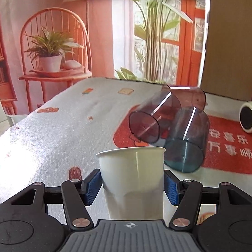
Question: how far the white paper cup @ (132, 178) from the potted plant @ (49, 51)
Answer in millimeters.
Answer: 799 mm.

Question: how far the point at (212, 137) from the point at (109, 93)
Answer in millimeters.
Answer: 293 mm.

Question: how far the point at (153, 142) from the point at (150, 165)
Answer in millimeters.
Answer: 166 mm.

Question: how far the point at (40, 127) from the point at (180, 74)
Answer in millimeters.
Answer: 579 mm.

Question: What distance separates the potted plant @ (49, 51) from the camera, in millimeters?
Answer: 703 mm.

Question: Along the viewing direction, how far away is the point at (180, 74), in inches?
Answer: 26 in.

